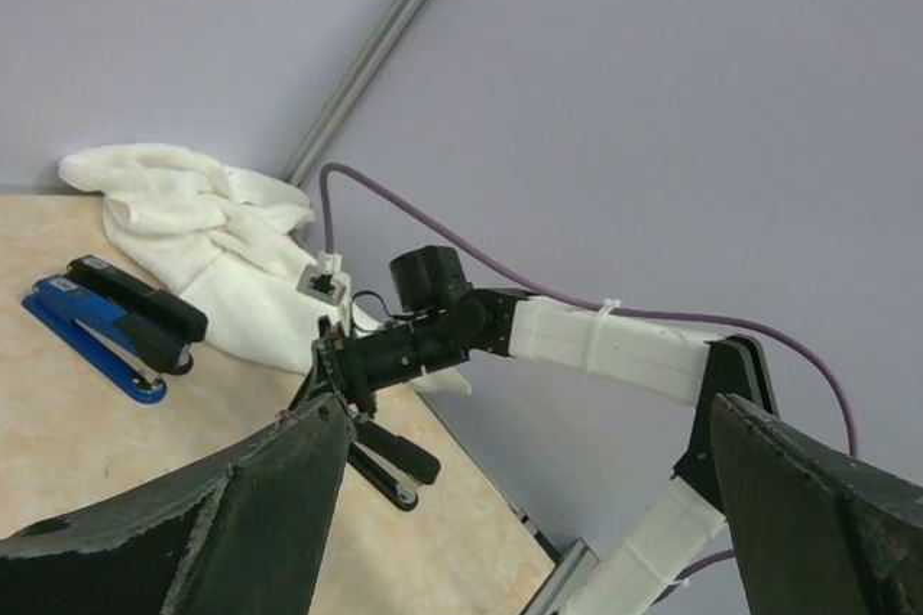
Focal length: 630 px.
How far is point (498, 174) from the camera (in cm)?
89.0
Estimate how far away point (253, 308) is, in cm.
76.1
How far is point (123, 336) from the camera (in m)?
0.580
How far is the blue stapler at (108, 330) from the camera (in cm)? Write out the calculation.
Actual span ≈ 8.8 cm
Edge pixels: (86, 358), (148, 285)
Apparent span = √((148 − 86)² + (358 − 285)²) = 96 px
Distance = focal length × actual span ÷ apparent span = 630 × 8.8 ÷ 96 = 57.8 cm
